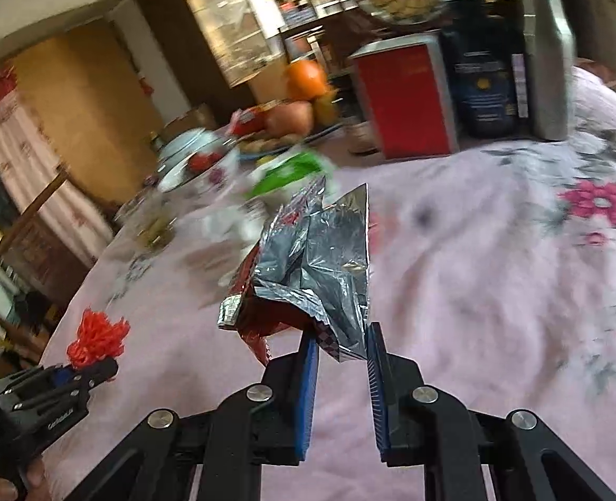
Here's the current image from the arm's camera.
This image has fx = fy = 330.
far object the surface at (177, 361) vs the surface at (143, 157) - The surface at (143, 157).
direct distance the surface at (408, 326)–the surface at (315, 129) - 16.7 inches.
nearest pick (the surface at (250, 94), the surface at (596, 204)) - The surface at (596, 204).
